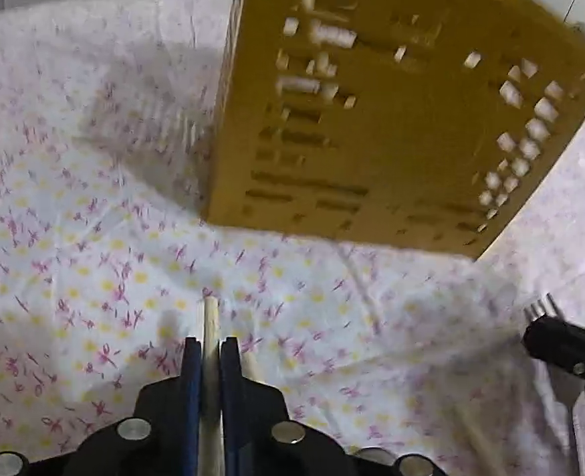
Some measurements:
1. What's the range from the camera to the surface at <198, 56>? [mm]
258 mm
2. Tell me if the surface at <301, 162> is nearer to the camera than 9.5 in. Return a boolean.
true
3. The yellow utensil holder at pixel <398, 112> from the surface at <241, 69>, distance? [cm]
5.6 cm
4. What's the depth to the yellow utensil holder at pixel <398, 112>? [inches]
5.5 in
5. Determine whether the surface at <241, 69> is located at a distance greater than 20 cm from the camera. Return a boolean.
false
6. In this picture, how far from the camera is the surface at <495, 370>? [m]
0.176 m
